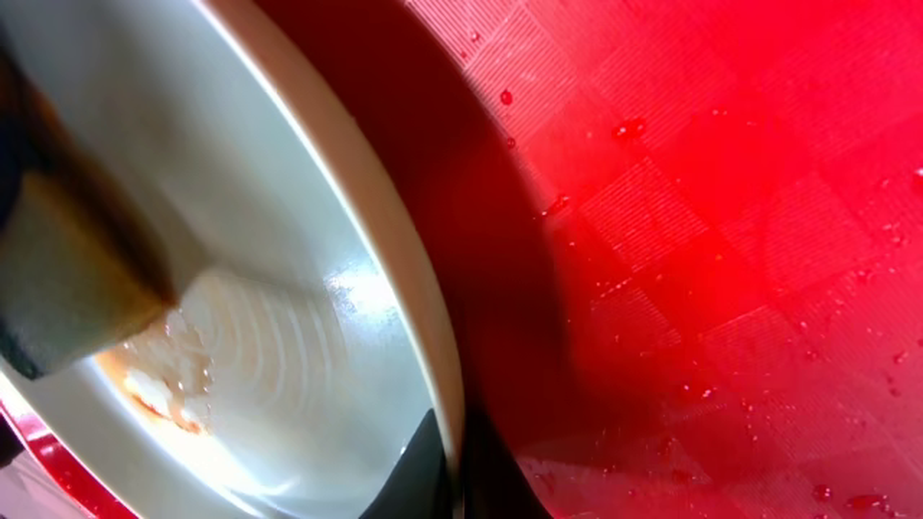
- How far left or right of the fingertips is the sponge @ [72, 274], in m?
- 0.091 m left
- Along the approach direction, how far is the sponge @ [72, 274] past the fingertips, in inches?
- 1.0 in
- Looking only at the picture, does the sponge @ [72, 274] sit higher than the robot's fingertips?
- yes
